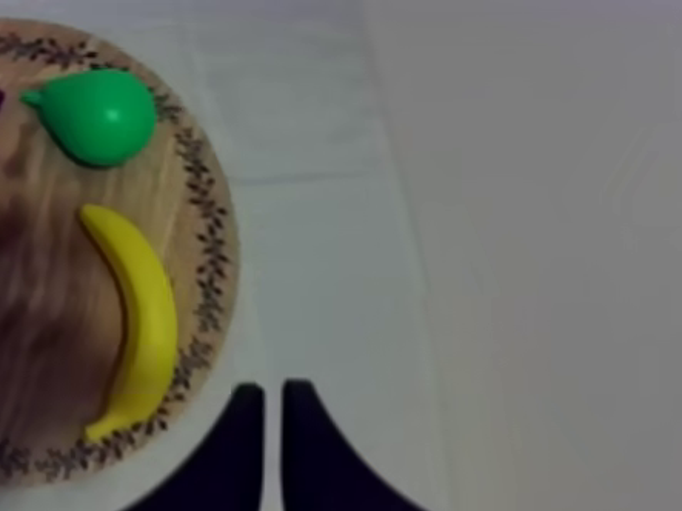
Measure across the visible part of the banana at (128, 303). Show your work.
True size ≈ 12.5 cm
Edges: (127, 219), (131, 424)
Size in pixels = sqrt((131 - 127)^2 + (424 - 219)^2) = 205 px
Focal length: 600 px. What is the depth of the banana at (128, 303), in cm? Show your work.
Distance from the camera = focal length * true size / size in pixels = 600 * 12.5 / 205 = 36.6 cm
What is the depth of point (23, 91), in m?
0.351
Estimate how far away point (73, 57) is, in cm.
36.8
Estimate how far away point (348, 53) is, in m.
0.530
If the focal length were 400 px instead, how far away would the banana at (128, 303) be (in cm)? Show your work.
Distance from the camera = focal length * true size / size in pixels = 400 * 12.5 / 205 = 24.4 cm
